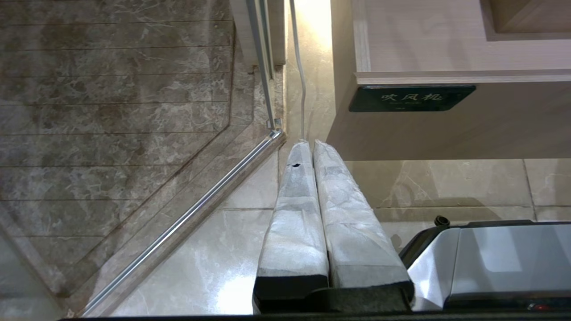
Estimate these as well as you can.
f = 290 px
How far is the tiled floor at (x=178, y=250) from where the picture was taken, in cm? 60 cm
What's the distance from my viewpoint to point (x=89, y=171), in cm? 62 cm
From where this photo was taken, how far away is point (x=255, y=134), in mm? 638 mm
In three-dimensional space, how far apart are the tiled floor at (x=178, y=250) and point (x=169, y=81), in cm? 39 cm
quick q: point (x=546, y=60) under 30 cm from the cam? no
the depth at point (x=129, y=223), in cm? 60 cm
